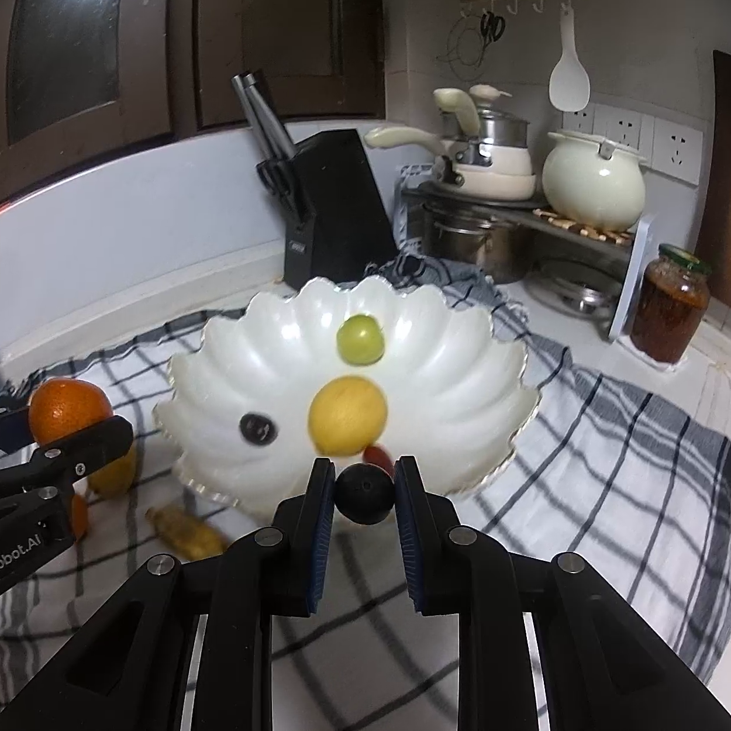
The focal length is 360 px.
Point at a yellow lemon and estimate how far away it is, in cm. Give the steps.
Pixel: (348, 416)
Endpoints: (347, 375), (347, 457)
Apparent size = 457 - 375 = 82 px
Physical size ≈ 5.8 cm
Distance = focal length * physical size / apparent size = 360 * 5.8 / 82 = 25.5 cm
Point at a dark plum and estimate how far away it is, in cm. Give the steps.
Pixel: (259, 428)
Endpoints: (239, 420), (275, 438)
Apparent size = sqrt((275 - 239)^2 + (438 - 420)^2) = 40 px
Physical size ≈ 3.1 cm
Distance = focal length * physical size / apparent size = 360 * 3.1 / 40 = 27.9 cm
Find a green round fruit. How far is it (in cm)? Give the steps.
Pixel: (359, 340)
Endpoints: (360, 313), (360, 366)
Apparent size = 366 - 313 = 53 px
Physical size ≈ 5.1 cm
Distance = focal length * physical size / apparent size = 360 * 5.1 / 53 = 34.6 cm
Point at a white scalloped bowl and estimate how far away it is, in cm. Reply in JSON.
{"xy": [452, 392], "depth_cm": 31.5}
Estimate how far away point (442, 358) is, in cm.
34.1
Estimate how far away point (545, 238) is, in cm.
52.8
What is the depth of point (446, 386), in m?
0.324
